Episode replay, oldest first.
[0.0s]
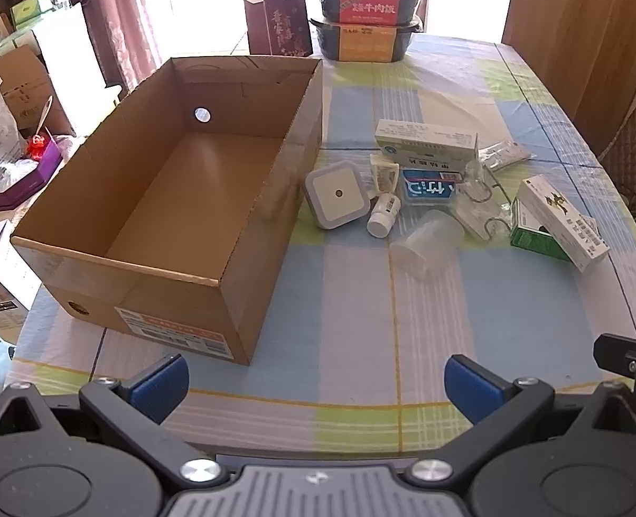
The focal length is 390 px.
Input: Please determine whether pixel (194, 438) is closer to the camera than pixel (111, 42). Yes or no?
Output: yes
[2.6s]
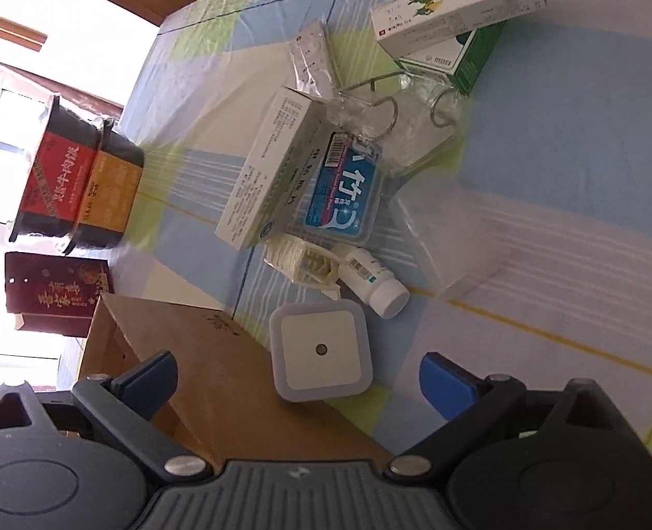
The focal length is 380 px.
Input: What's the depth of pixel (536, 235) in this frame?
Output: 8.2 inches
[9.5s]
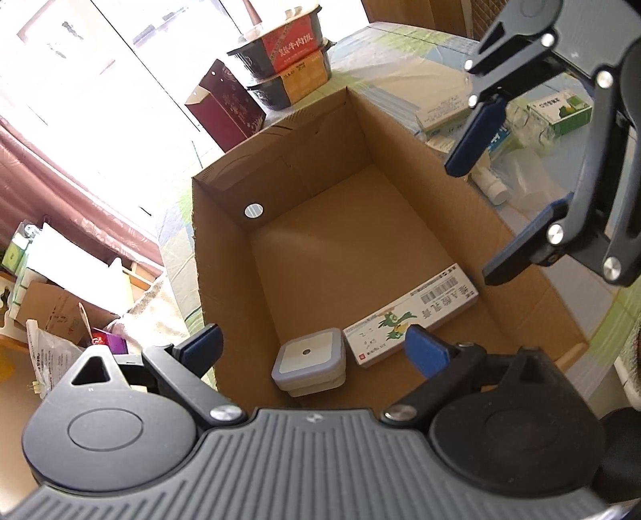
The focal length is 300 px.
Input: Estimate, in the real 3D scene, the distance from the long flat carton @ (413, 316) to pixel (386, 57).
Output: 22.3 inches
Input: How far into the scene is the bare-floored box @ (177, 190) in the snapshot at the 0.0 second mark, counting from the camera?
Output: 18.4 inches
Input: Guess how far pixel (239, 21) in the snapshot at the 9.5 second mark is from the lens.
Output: 46.0 inches
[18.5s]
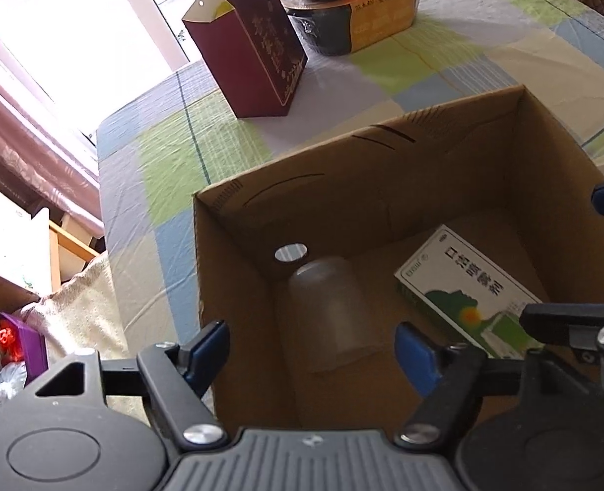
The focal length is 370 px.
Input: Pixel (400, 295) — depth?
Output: 10.5 inches
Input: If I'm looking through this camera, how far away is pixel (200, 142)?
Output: 16.1 inches
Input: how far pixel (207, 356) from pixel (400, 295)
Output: 7.2 inches
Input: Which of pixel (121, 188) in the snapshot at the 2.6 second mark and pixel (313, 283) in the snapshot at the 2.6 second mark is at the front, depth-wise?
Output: pixel (313, 283) in the snapshot at the 2.6 second mark
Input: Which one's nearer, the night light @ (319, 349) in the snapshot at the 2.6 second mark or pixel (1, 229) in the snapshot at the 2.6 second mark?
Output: the night light @ (319, 349) in the snapshot at the 2.6 second mark
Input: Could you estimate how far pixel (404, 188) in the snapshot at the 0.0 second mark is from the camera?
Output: 16.9 inches
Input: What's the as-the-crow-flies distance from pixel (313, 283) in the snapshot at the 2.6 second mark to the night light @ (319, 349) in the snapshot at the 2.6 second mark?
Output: 1.7 inches
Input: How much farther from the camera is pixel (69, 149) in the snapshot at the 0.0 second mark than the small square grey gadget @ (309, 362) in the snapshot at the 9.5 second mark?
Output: 29.2 inches
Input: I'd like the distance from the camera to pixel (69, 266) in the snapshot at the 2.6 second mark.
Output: 18.0 inches
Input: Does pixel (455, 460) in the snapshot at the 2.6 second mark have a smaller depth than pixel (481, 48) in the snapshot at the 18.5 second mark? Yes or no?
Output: yes
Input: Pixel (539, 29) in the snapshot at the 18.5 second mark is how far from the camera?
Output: 14.5 inches
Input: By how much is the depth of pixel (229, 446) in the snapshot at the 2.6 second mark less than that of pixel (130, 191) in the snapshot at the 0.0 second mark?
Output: 10.6 inches
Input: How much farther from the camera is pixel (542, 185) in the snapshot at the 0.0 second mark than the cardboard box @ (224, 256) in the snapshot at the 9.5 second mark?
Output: 3.8 inches
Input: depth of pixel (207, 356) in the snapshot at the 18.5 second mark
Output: 4.6 inches
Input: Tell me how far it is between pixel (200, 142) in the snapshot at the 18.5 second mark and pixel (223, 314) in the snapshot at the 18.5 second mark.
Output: 11.3 inches
